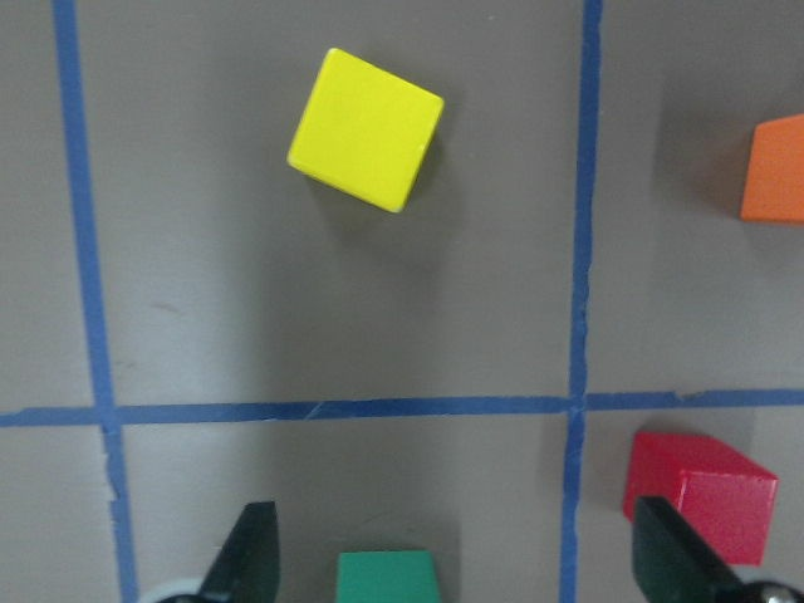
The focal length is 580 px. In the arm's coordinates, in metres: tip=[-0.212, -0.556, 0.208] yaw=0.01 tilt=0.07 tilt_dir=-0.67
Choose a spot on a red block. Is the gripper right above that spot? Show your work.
Red block: at (716, 486)
Where the gripper would land: (411, 361)
Error right in the image ≈ 0.147 m
Error up in the image ≈ -0.052 m
Image right, in the arm's axes = (cos(yaw), sin(yaw)) = (cos(0.01), sin(0.01)) = (1.000, 0.010)
Image up, in the arm's axes = (-sin(yaw), cos(yaw)) = (-0.010, 1.000)
Move = error right * image right + error up * image up = 0.147 * (1.000, 0.010) + (-0.052) * (-0.010, 1.000) = (0.148, -0.051) m
Target = tip + move = (-0.212, -0.556) + (0.148, -0.051) = (-0.064, -0.607) m
Distance to move = sqrt(0.148^2 + (-0.051)^2) = 0.157 m
Lined up (within 0.02 m)? 0.157 >= 0.02, so no
